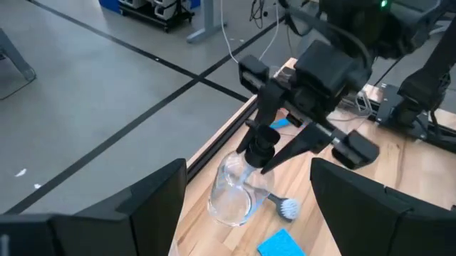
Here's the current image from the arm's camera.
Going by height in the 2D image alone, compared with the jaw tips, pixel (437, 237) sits lower.
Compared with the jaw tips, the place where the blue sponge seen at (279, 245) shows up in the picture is lower.
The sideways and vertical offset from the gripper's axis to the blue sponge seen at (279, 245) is 7.8 cm right and 28.1 cm down.
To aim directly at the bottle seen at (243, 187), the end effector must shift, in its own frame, down.
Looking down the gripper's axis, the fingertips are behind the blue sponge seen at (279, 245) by 22.0 cm.
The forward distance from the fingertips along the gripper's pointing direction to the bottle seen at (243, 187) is 14.3 cm.
